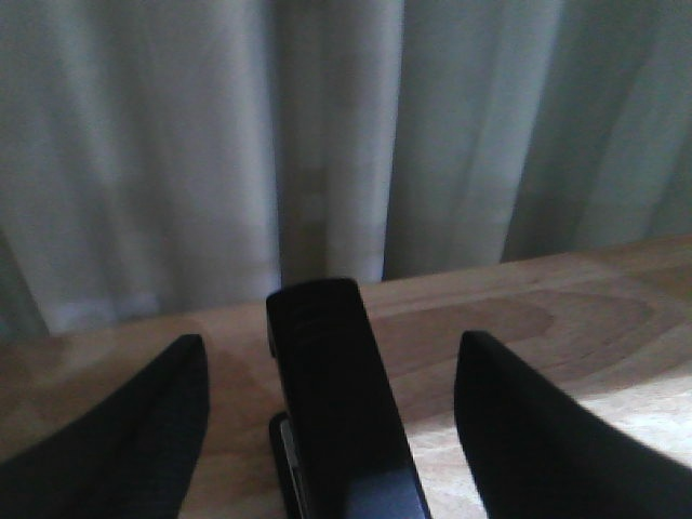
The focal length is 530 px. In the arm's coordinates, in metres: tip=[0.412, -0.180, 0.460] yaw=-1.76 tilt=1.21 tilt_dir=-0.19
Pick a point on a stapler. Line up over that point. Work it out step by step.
Stapler: pixel (337, 411)
Going straight down, the gripper lands at: (328, 491)
Offset right in the picture ≈ 0.004 m
Offset up in the picture ≈ 0.023 m
Picture right, in the arm's axes = (cos(yaw), sin(yaw)) = (cos(-1.76), sin(-1.76)) = (-0.188, -0.982)
Picture up, in the arm's axes = (-sin(yaw), cos(yaw)) = (0.982, -0.188)
Move = offset right × picture right + offset up × picture up = 0.004 × (-0.188, -0.982) + 0.023 × (0.982, -0.188) = (0.022, -0.008) m
Goal = tip + move = (0.412, -0.180) + (0.022, -0.008) = (0.434, -0.188) m
Distance to move = √(0.022² + (-0.008)²) = 0.023 m
Already lined up (within 0.02 m)? 0.023 ≥ 0.02, so no
